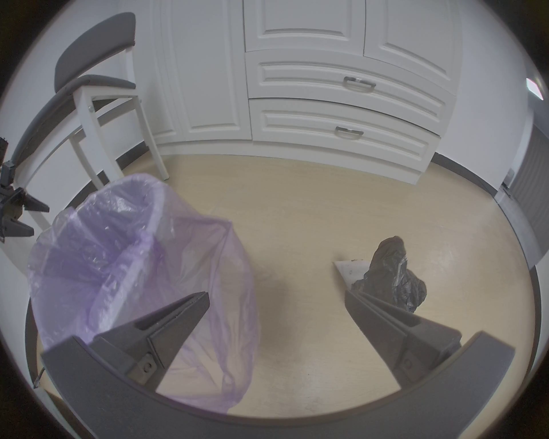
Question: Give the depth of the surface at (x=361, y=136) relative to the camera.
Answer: 0.476 m

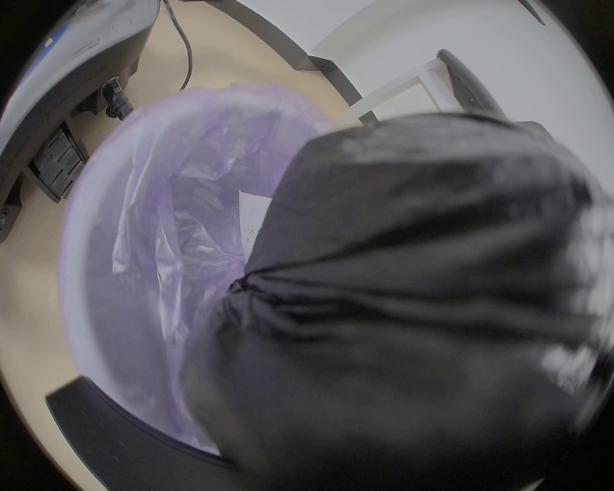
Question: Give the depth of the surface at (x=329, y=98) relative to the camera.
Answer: 0.639 m

